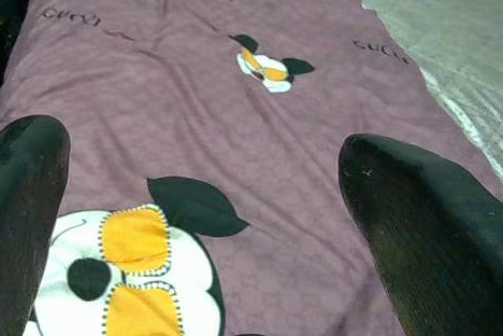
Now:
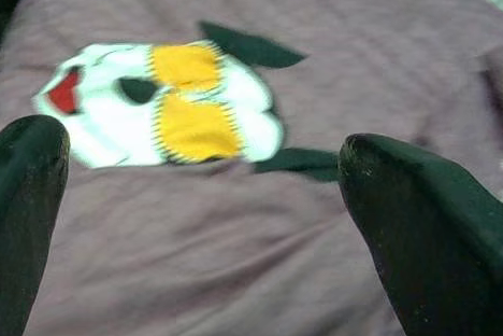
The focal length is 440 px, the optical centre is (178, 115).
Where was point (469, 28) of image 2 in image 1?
hidden
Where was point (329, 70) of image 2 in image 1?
[271, 226]
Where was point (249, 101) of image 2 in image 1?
[195, 279]
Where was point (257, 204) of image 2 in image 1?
out of view
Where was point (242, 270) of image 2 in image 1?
out of view
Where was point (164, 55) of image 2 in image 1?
[116, 228]
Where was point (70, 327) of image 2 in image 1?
out of view
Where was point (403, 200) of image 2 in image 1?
on the gripper
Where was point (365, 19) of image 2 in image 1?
[310, 146]
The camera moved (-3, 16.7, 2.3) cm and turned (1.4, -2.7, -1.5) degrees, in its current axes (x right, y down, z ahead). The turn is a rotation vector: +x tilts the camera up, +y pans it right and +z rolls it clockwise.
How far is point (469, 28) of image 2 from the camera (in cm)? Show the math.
Same point in image 1: hidden, so can't triangulate
Estimated depth ≈ 52.7 cm
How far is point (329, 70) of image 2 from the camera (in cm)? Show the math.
Same point in image 1: (271, 226)
Lens distortion: small
With the camera's turn undone = (271, 226) rotated by (-1.4, 2.7, 1.5) degrees = (290, 242)
Disparity in y = 242 − 70 = 172 px
Pixels from centre = 242 − 115 = 127 px
Depth = (focal length × move down − pixels from centre × move ahead) / disparity = (440 × 16.7 − 127 × 2.3) / 172 = (7348 − 292.1) / 172 = 7055.9 / 172 = 41.0 cm
